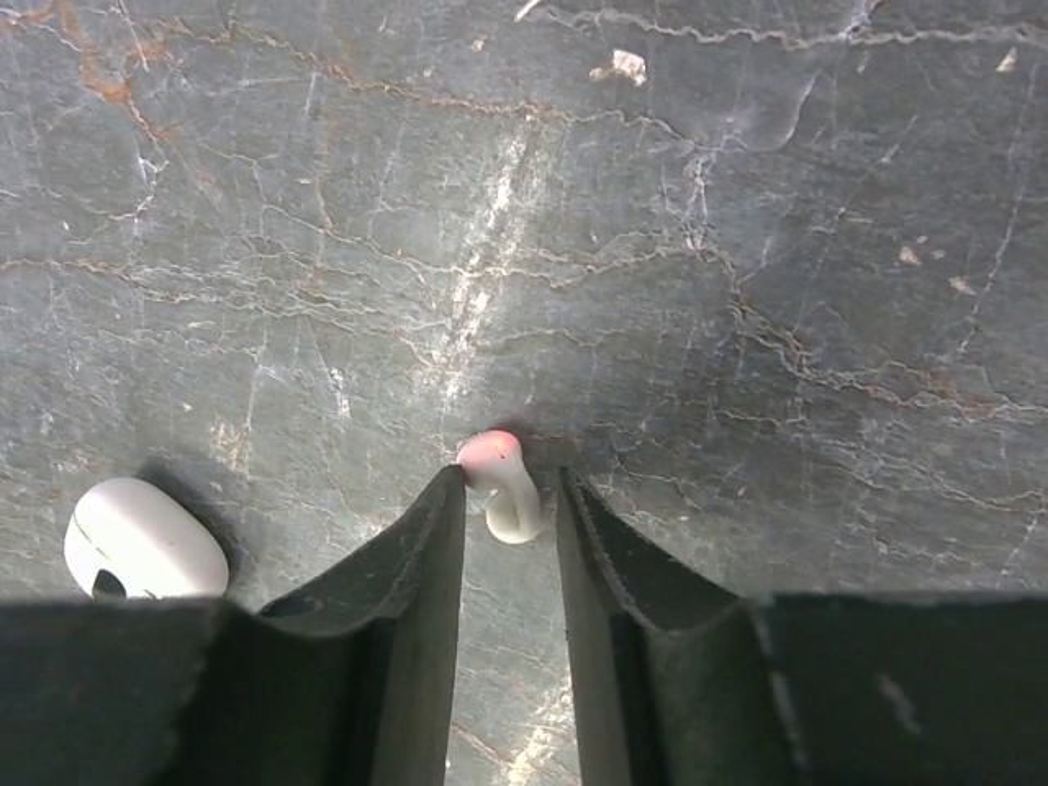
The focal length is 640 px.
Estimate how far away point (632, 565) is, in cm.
8.9
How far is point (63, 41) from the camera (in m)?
0.166
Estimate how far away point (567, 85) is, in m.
0.129
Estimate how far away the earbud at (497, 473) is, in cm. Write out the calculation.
Real size: about 2.9 cm
Opposite edges: (479, 434), (528, 539)
Apparent size = sqrt((528 - 479)^2 + (539 - 434)^2) = 116 px
Depth = focal length * real size / apparent size = 640 * 2.9 / 116 = 16.0 cm
